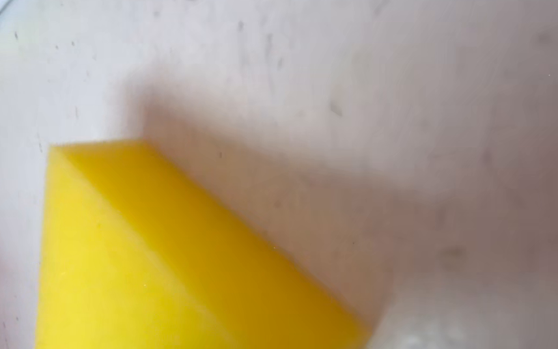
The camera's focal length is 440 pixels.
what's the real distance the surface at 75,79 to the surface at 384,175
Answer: ~95 millimeters
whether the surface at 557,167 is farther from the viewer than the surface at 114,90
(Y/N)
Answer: N
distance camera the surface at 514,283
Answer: ~65 millimeters
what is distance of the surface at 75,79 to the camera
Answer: ~125 millimeters
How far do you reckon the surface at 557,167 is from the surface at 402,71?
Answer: ~22 millimeters
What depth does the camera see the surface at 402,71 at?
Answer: ~70 millimeters
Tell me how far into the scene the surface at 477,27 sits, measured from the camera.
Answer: ~65 millimeters
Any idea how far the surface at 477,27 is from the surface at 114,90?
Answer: ~82 millimeters
